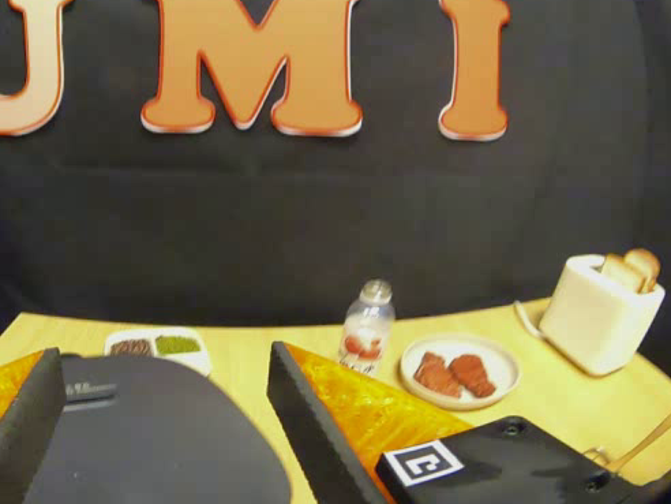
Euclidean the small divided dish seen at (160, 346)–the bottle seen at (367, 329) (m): 0.34
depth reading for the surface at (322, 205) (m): 0.75
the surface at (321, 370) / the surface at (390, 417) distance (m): 0.03
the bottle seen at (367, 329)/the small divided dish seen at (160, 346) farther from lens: small divided dish
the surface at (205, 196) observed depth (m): 0.70
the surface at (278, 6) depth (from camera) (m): 0.58
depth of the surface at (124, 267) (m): 0.73
